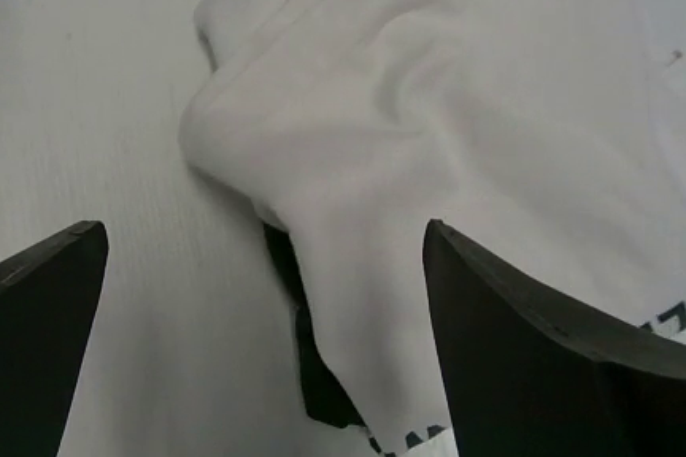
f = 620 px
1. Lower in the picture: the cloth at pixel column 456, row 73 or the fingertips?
the fingertips
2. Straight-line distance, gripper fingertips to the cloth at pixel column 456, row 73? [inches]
4.8
